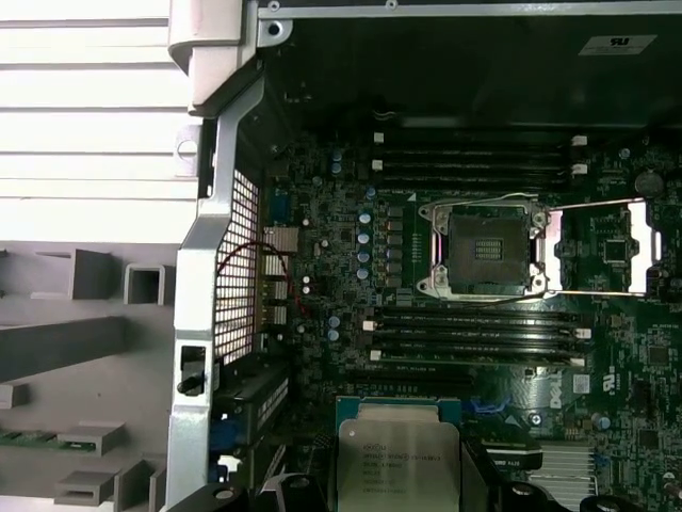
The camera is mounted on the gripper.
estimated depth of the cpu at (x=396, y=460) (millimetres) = 140
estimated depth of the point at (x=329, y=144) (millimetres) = 324
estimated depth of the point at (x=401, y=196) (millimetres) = 315
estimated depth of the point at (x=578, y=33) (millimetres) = 194
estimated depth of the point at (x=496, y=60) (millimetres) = 217
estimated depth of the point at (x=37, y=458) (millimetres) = 336
